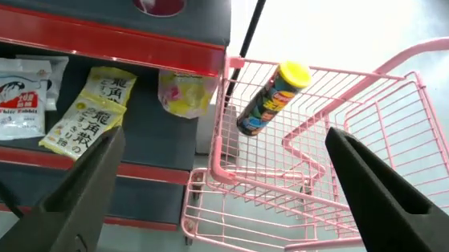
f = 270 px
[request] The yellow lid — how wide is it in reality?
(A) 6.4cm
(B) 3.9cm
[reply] A
